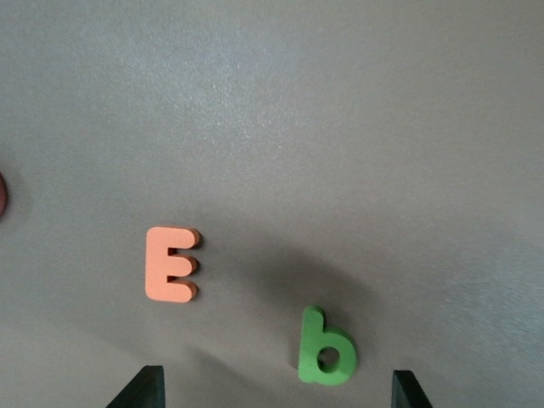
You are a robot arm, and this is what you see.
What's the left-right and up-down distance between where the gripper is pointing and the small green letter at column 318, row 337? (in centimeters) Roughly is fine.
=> right 2 cm, up 2 cm
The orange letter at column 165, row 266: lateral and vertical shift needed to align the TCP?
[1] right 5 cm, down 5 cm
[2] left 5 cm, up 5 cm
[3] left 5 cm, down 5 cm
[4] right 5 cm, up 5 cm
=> 2
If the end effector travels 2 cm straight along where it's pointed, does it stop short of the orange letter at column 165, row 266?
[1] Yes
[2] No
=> 2
